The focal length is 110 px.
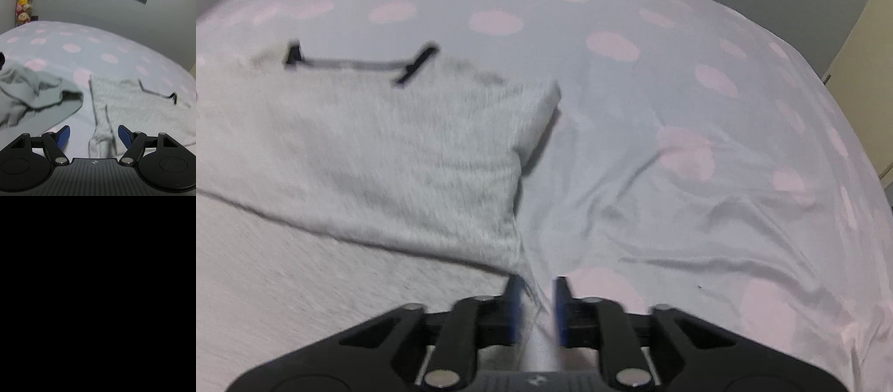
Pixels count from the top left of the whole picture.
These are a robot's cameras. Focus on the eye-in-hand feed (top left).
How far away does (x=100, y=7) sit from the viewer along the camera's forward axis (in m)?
1.07

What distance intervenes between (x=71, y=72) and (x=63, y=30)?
0.40 meters

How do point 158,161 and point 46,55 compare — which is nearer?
point 158,161

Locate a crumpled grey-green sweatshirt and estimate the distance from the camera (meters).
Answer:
[23,96], 0.149 meters

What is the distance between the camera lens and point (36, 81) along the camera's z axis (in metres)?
0.18

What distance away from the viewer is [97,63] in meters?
0.33

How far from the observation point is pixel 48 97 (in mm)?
183

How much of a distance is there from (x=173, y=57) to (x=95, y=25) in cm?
123.5

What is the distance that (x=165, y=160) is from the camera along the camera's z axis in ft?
0.17

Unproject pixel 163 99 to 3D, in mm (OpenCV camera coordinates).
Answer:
(208, 2, 314)

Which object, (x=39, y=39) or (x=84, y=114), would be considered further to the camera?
(x=39, y=39)

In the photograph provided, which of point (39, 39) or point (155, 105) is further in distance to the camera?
point (39, 39)

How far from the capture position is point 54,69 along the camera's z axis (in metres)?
0.25

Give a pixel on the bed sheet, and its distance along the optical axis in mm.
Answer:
[78,42], 420 mm

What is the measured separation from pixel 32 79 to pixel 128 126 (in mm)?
201

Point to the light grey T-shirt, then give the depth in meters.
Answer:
(131,102), 0.254 meters

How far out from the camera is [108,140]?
0.570ft

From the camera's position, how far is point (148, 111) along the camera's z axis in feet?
0.82

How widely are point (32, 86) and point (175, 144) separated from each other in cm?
21.4

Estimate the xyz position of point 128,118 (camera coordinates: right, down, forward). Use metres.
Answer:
(0.062, 0.041, 0.219)
